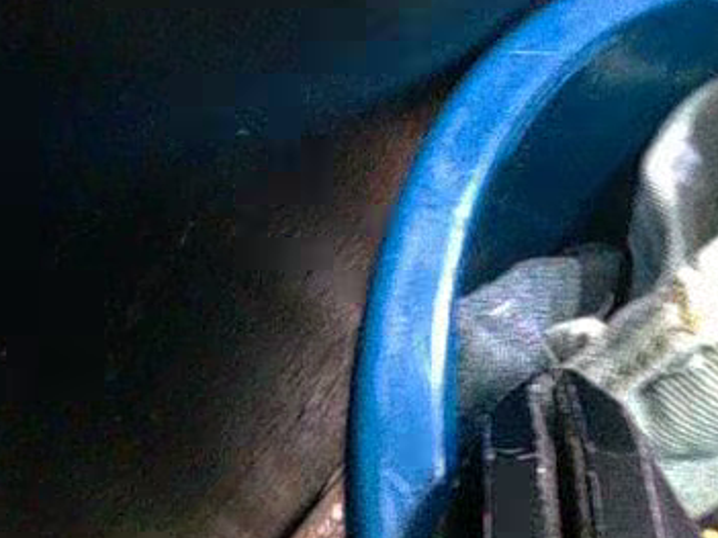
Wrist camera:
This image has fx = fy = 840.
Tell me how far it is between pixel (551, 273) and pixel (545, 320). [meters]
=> ~0.018 meters
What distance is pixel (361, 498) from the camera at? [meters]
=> ~0.106 meters
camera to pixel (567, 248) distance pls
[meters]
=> ~0.196 meters
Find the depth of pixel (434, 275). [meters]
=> ~0.128 meters
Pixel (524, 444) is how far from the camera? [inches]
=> ~3.5 inches
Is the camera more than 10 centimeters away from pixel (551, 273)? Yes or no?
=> yes
